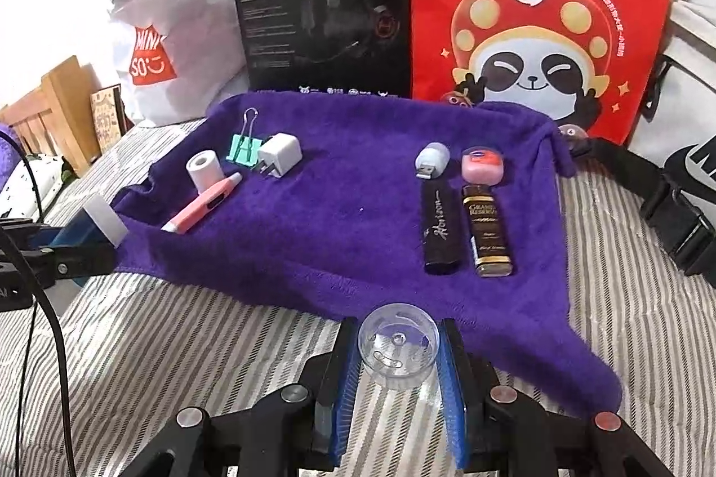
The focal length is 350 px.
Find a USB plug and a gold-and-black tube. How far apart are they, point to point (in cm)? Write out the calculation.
USB plug: at (430, 160), depth: about 26.4 cm
Gold-and-black tube: at (489, 232), depth: about 22.2 cm
Gap across the image: about 6.7 cm
Depth gap = 26.4 - 22.2 = 4.2 cm
Total distance = sqrt(gap across the image^2 + depth gap^2) = sqrt(6.7^2 + 4.2^2) = 7.9 cm
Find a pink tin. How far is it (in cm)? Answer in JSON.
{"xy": [483, 164], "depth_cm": 25.8}
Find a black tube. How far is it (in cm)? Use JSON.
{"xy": [440, 227], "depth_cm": 22.3}
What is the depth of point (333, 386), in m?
0.083
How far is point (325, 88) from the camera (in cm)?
36.2
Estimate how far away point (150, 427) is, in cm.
14.3
